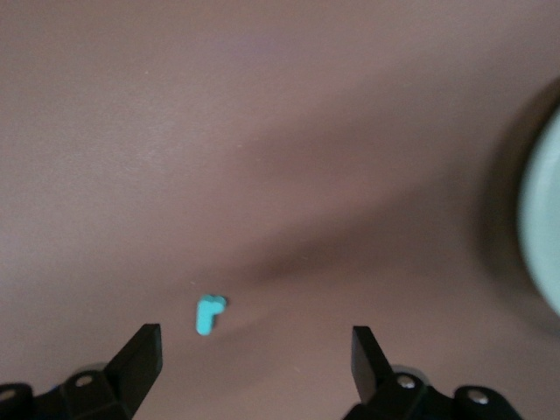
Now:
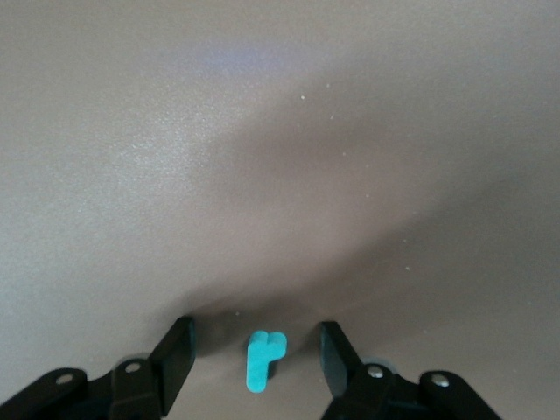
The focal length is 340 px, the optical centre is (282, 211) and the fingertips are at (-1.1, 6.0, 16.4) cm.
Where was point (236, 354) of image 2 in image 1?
[190, 309]
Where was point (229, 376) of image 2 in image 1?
[185, 323]
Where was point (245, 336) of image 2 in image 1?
[197, 297]
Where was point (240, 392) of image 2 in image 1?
[192, 334]
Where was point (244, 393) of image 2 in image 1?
[195, 335]
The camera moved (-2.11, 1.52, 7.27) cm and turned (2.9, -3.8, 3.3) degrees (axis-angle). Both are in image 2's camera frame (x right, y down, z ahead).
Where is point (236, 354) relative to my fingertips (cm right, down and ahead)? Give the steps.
Same point in image 1: (190, 309)
Lens distortion: small
With the camera's turn undone = (190, 309) rotated by (-2.9, 3.8, -3.3) degrees = (219, 331)
Shift in y = 331 − 354 = -23 px
Pixels from centre = 331 − 211 = 120 px
Depth = (focal length × move down − pixels from centre × move ahead) ÷ shift = (340 × 1.52 − 120 × 7.27) ÷ (-23) = (516.8 − 872.4) ÷ (-23) = -355.6 ÷ (-23) = 15.5 cm
Right of the camera = (x − centre x) × depth ÷ focal length = (236 − 282) × 15.5 ÷ 340 = -2.1 cm
Down from the camera = (y − centre y) × depth ÷ focal length = (354 − 211) × 15.5 ÷ 340 = 6.5 cm
From the fingertips = (right, down, depth) − fingertips = (-2.1, 6.5, 15.5) − (-1.1, 6.0, 16.4) = (-1.0, 0.5, -0.9) cm
Between the fingers? yes
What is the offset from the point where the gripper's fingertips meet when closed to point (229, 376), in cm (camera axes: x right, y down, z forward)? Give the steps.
Same point in image 1: (185, 323)
Lens distortion: small
With the camera's turn undone = (185, 323) rotated by (-2.9, 3.8, -3.3) degrees = (214, 345)
Shift in y = 345 − 376 = -31 px
Pixels from centre = 345 − 211 = 134 px
Depth = (focal length × move down − pixels from centre × move ahead) ÷ shift = (340 × 1.52 − 134 × 7.27) ÷ (-31) = (516.8 − 974.18) ÷ (-31) = -457.38 ÷ (-31) = 14.8 cm
Right of the camera = (x − centre x) × depth ÷ focal length = (229 − 282) × 14.8 ÷ 340 = -2.3 cm
Down from the camera = (y − centre y) × depth ÷ focal length = (376 − 211) × 14.8 ÷ 340 = 7.2 cm
From the fingertips = (right, down, depth) − fingertips = (-2.3, 7.2, 14.8) − (-1.1, 6.0, 16.4) = (-1.2, 1.2, -1.6) cm
Between the fingers? maybe
